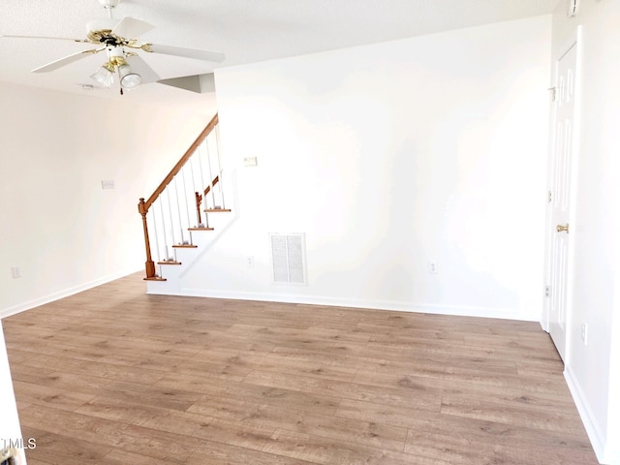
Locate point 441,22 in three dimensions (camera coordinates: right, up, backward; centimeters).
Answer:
(104, 166, -322)

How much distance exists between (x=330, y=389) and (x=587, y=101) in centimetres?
226

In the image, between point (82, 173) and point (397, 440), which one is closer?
point (397, 440)

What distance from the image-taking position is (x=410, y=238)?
12.5 ft

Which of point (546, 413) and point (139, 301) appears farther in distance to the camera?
point (139, 301)

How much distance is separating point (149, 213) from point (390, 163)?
4.12 metres

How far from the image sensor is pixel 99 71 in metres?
2.51

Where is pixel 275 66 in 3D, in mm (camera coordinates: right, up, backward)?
(-344, 1661, -4055)

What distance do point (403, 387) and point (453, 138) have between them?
7.11ft

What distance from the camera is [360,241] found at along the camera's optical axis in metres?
3.99

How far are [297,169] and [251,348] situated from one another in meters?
1.84

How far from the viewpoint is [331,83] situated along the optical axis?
388cm

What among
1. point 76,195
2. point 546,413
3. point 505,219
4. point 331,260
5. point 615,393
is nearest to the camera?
point 615,393

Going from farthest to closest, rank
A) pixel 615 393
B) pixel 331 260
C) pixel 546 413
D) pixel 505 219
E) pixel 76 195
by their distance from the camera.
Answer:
pixel 76 195
pixel 331 260
pixel 505 219
pixel 546 413
pixel 615 393

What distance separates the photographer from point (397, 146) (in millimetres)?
3730

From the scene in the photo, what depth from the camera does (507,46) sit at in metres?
3.29

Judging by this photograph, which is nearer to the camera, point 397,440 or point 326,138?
point 397,440

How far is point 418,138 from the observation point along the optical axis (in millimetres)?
3662

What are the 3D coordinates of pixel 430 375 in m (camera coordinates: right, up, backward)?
(0.80, -0.95, -2.69)

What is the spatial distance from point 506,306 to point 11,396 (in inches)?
145

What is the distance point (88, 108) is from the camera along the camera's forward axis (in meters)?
5.23

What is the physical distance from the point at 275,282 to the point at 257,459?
252 cm

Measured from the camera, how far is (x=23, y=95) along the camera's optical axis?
4488mm
